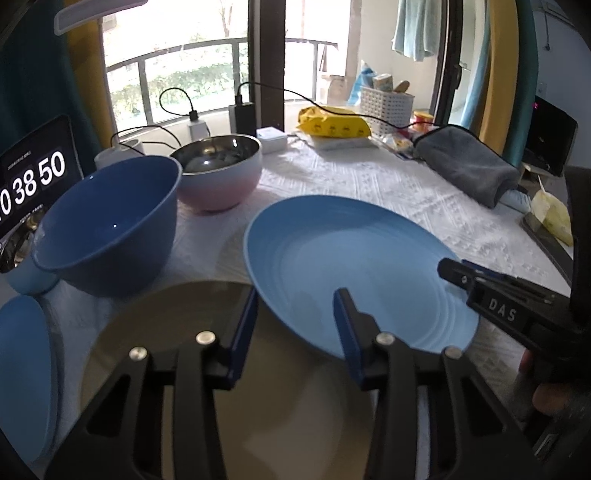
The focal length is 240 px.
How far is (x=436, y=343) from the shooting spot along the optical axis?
12.2 centimetres

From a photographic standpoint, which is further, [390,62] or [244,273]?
[390,62]

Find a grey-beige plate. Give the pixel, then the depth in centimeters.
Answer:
(173, 322), 14.9 centimeters

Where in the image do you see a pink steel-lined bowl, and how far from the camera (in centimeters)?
(219, 192), 22.5 centimeters

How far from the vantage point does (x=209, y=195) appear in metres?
0.224

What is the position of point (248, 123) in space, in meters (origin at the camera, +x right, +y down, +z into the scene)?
(-0.079, -0.197, 0.354)

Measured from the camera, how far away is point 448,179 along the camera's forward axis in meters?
0.339

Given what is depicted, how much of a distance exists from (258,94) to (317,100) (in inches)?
72.90

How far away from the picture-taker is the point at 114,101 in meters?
1.141

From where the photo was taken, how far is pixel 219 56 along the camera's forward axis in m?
1.338

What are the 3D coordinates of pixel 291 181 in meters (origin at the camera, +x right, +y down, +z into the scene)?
(-0.005, -0.082, 0.321)

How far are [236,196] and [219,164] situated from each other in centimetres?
6.9

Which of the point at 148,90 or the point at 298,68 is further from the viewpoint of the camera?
the point at 298,68

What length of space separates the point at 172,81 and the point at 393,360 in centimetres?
202.9

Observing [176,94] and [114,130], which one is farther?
[176,94]

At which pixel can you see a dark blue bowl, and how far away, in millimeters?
[112,227], 208 millimeters

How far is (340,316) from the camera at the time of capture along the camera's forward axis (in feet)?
0.337

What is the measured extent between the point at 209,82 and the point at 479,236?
6.493 feet

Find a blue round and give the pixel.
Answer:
[17,372]

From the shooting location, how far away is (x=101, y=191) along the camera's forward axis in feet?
0.620

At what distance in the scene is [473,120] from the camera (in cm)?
73.2
